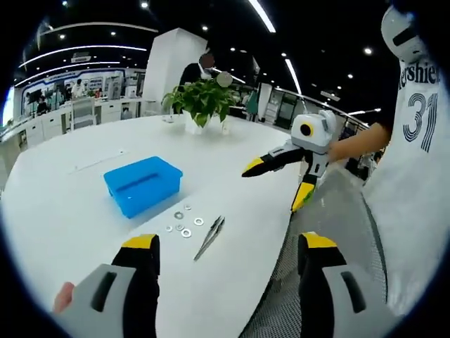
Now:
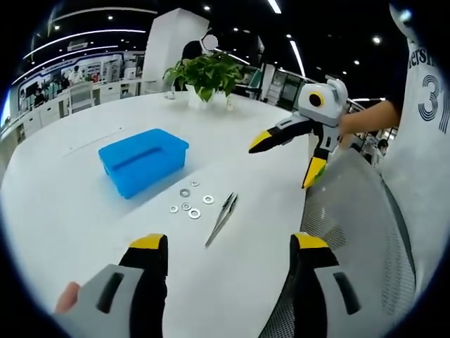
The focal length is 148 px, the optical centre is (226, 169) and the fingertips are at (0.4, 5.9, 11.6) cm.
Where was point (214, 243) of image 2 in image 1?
[202, 258]
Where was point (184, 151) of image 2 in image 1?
[179, 179]
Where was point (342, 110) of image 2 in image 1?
[331, 138]
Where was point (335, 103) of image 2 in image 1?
[325, 132]
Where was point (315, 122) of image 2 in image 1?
[305, 151]
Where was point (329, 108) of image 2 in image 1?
[318, 137]
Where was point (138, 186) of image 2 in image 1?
[138, 207]
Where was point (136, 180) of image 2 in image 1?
[137, 202]
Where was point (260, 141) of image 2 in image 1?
[253, 166]
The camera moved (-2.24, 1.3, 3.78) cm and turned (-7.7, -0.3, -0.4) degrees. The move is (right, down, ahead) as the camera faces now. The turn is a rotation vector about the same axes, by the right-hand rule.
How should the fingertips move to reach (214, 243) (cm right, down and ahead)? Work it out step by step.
In image 1: (202, 258)
Lens distortion: too large to triangulate
Estimated depth ≈ 19.1 cm
Right of the camera ≈ -1.8 cm
Down from the camera ≈ 10.3 cm
Offset = (right, down, depth) - fingertips = (-1.8, 10.3, 19.1) - (0.4, 5.9, 11.6) = (-2.2, 4.4, 7.5) cm
Would closing now pinch that exact spot? no
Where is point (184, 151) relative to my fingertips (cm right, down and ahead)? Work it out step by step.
In image 1: (179, 179)
Lens distortion: small
Corrected for the turn = (179, 179) rotated by (7.7, 0.3, 0.4) degrees = (180, 159)
Shift in y = 159 - 151 = 8 px, too small to triangulate
Estimated depth ≈ 29.5 cm
Right of the camera ≈ -8.7 cm
Down from the camera ≈ -3.7 cm
Offset = (right, down, depth) - fingertips = (-8.7, -3.7, 29.5) - (0.4, 5.9, 11.6) = (-9.1, -9.6, 17.9) cm
Would closing now pinch that exact spot? no
